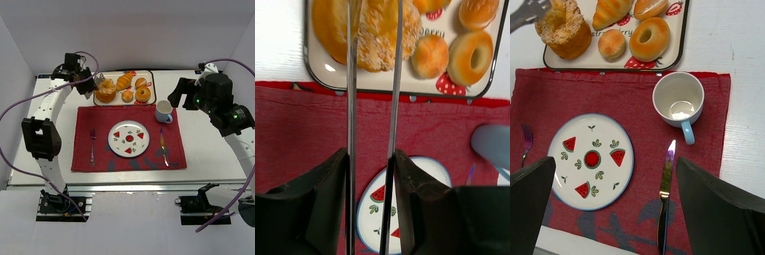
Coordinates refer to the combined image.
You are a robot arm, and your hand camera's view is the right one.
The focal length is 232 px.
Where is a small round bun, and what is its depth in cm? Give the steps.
Location: (611, 44)
Edge pixels: (601, 55), (622, 34)
Size in pixels = √((622 − 601)² + (55 − 34)²) = 30 px
Actual size ≈ 6.5 cm
Depth = focal length × actual size / size in pixels = 232 × 6.5 / 30 = 50.3 cm
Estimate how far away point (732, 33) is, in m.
0.467
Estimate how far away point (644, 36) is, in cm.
49.5
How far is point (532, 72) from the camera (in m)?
0.604
